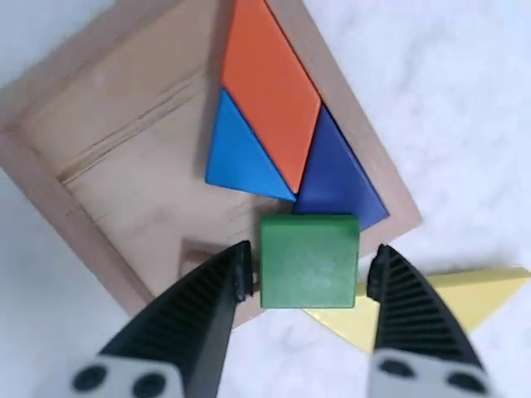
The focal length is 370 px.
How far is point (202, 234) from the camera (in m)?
0.147
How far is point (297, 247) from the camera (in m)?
0.134
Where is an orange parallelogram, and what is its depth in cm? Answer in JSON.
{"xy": [270, 79], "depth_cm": 12.3}
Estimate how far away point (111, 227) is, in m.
0.147
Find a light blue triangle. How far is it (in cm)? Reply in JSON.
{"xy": [236, 158], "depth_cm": 13.1}
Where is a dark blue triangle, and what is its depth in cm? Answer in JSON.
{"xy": [340, 177], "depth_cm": 13.5}
